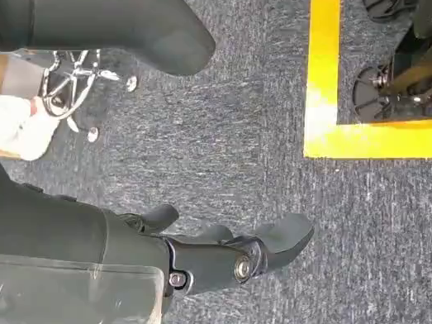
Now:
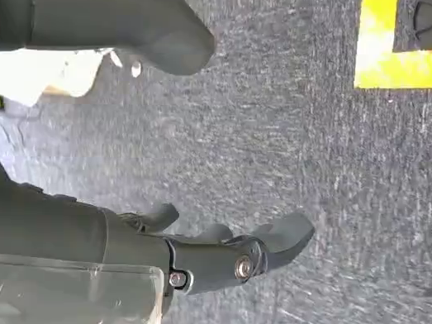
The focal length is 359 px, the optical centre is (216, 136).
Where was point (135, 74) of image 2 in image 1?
[91, 139]
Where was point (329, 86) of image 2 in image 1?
[281, 155]
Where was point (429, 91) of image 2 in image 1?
[371, 161]
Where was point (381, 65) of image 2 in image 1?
[326, 136]
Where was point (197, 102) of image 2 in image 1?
[152, 168]
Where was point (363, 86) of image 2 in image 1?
[312, 155]
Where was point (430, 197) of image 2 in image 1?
[380, 265]
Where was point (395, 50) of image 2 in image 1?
[338, 122]
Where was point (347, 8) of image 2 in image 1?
[294, 83]
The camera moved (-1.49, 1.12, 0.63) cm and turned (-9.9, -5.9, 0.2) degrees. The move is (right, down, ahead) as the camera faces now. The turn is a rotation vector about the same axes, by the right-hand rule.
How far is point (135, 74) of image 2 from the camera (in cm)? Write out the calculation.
In image 1: (91, 139)
Lens distortion: small
Without the rotation = (91, 139) rotated by (9.9, 5.9, -0.2) degrees = (130, 78)
Parallax in x = 130 - 135 = -5 px, too small to triangulate
Depth by eye: about 100.6 cm
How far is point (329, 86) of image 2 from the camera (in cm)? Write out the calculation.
In image 1: (281, 155)
Lens distortion: small
Without the rotation = (281, 155) rotated by (9.9, 5.9, -0.2) degrees = (321, 92)
Parallax in x = 321 - 329 = -8 px, too small to triangulate
Depth by eye: about 65.2 cm
